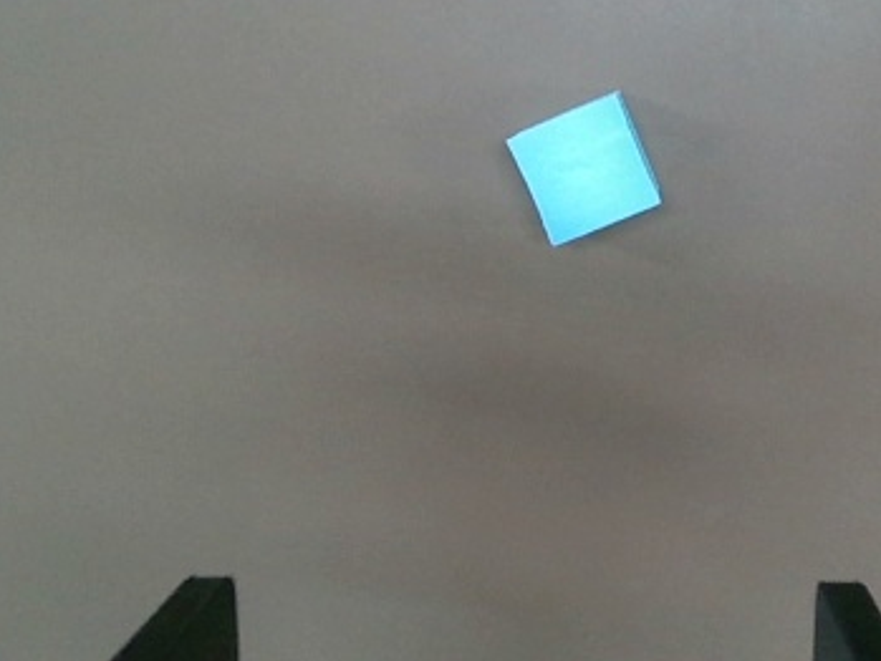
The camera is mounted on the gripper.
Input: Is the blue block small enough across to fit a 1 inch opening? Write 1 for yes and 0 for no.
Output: 0
